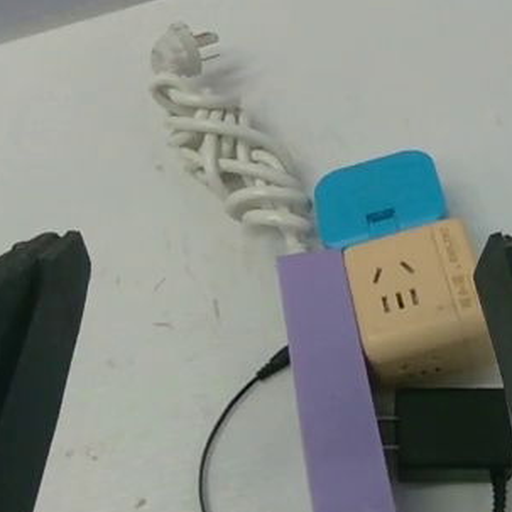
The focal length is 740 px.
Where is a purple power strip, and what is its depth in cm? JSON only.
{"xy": [352, 501], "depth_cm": 27.9}
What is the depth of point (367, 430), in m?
0.29
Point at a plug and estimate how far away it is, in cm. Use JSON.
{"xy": [178, 48], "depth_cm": 45.9}
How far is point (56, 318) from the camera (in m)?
0.13
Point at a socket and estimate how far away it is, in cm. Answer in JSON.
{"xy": [413, 267], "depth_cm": 32.7}
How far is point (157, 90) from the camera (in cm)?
44.2
